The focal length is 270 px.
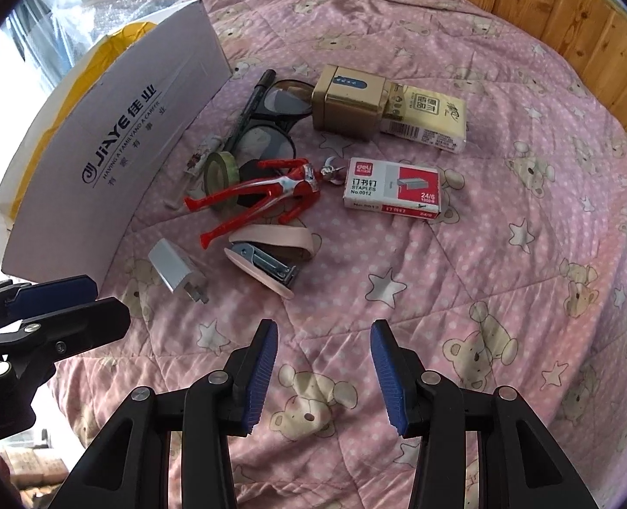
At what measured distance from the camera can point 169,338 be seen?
0.598 ft

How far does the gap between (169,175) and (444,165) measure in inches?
9.99

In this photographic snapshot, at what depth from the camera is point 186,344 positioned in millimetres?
179

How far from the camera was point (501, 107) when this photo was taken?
0.21 m

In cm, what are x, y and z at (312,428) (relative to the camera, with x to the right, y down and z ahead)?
(-0.1, 11.3, 14.8)

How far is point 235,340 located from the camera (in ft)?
0.58

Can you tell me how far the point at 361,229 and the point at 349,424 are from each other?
0.14m

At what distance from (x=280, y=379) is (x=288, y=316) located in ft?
0.15

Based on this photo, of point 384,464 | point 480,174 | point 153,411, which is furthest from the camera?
point 480,174

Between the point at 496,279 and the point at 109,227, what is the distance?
0.34 metres

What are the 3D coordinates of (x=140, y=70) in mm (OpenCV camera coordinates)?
(-154, -162, 155)

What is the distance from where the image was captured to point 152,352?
0.18 meters

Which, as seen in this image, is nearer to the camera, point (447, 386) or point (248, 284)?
point (447, 386)

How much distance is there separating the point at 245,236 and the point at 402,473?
8.01 inches

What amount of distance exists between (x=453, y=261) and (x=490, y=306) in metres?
0.04

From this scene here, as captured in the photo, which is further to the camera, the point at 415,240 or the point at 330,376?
the point at 415,240

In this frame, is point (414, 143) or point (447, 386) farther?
point (414, 143)

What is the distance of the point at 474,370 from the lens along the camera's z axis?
0.486ft

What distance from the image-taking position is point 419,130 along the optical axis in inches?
7.58

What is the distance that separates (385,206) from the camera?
18.1cm

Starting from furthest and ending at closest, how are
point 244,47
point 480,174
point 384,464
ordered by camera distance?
point 244,47 → point 480,174 → point 384,464

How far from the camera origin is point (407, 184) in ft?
0.58

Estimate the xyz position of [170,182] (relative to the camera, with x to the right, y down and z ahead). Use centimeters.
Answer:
(-13.9, -6.9, 22.7)
